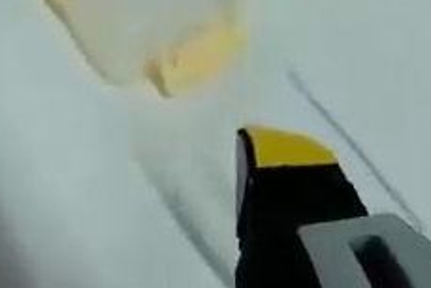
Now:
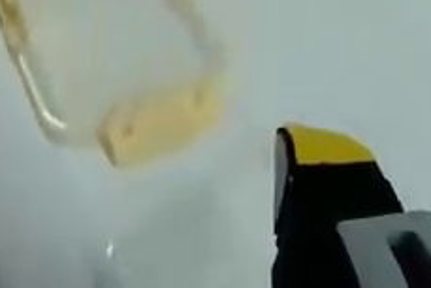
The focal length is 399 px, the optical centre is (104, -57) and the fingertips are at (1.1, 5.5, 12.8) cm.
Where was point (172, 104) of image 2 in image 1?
[206, 40]
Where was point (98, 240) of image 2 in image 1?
[161, 162]
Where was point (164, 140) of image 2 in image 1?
[203, 70]
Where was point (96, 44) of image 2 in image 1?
out of view
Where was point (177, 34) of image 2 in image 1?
out of view
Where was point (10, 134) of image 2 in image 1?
[65, 84]
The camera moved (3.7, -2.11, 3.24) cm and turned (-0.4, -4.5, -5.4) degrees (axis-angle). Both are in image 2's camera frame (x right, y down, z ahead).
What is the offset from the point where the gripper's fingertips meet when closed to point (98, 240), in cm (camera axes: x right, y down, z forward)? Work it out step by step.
In image 1: (161, 162)
Lens distortion: too large to triangulate
Estimated depth ≈ 14.3 cm
Right of the camera ≈ -0.2 cm
Down from the camera ≈ 13.3 cm
From the fingertips = (right, down, depth) − fingertips = (-0.2, 13.3, 14.3) − (1.1, 5.5, 12.8) = (-1.3, 7.8, 1.5) cm
Between the fingers? no
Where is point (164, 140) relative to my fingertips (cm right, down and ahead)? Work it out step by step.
In image 1: (203, 70)
Lens distortion: too large to triangulate
Estimated depth ≈ 18.1 cm
Right of the camera ≈ 3.0 cm
Down from the camera ≈ 9.9 cm
From the fingertips = (right, down, depth) − fingertips = (3.0, 9.9, 18.1) − (1.1, 5.5, 12.8) = (1.9, 4.4, 5.3) cm
Between the fingers? no
